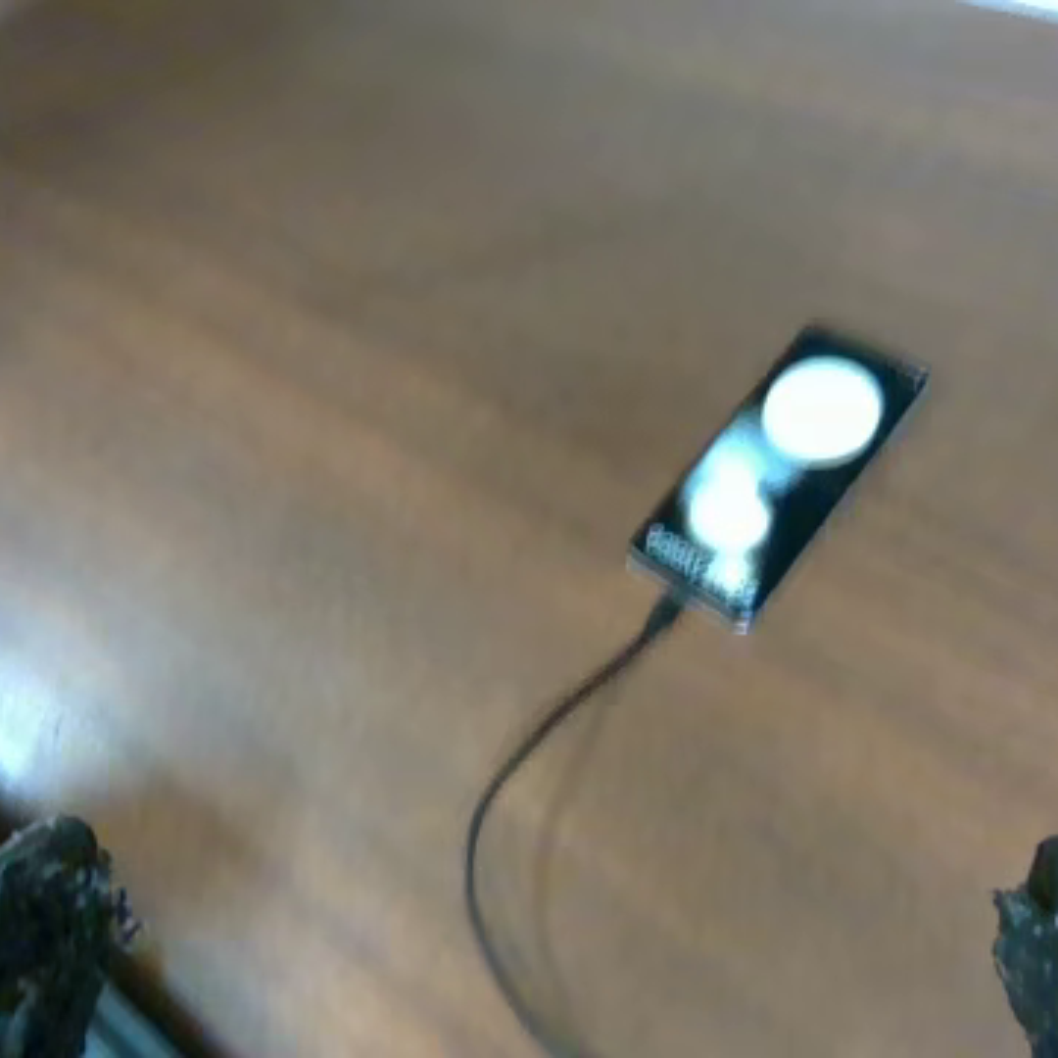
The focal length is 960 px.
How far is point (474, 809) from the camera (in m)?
0.409
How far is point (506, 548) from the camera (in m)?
0.473
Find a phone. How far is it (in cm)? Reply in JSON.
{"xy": [727, 533], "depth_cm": 45.1}
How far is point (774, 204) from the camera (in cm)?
56.0
